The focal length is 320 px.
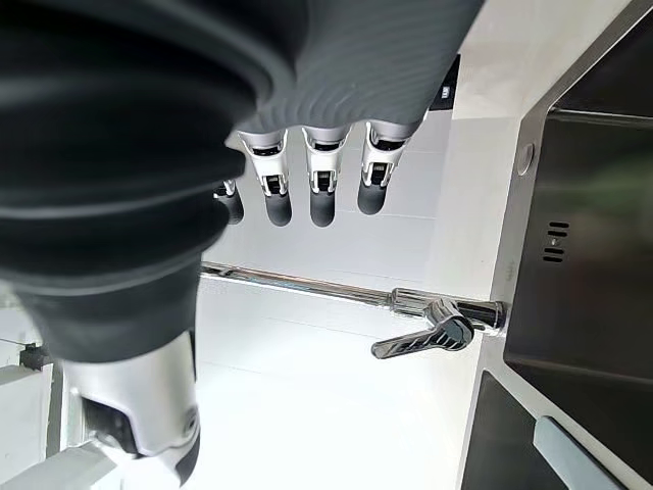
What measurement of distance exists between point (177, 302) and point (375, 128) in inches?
3.94

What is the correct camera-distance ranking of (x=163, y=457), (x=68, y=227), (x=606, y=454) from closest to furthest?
(x=68, y=227)
(x=163, y=457)
(x=606, y=454)

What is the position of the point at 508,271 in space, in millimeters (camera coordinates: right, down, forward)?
(261, 13, 426)

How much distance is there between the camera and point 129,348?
6.2 cm

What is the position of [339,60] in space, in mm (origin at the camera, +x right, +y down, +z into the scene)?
(6, -46, 73)

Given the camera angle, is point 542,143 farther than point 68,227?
Yes

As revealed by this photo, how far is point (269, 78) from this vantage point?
0.217ft

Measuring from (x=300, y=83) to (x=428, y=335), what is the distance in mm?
367

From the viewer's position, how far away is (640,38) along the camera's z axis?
22.6 centimetres

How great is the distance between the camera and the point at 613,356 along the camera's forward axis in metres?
0.377

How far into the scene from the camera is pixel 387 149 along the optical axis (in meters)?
0.145

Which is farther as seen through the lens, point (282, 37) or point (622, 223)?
point (622, 223)

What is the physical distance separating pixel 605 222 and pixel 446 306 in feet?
0.662

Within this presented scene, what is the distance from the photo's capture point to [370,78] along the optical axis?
80mm

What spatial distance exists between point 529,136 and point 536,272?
0.176 meters

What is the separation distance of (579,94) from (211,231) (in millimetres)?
429

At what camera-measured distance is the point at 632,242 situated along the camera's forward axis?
0.364m

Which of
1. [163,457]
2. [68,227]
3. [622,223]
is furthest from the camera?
[622,223]

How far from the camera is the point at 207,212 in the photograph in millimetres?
65

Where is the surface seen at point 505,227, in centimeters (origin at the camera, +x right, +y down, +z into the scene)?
(27.3, -4.8, 45.2)

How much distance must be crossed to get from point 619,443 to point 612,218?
0.275 metres

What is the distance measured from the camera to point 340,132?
0.414 ft

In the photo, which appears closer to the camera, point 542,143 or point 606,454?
point 606,454
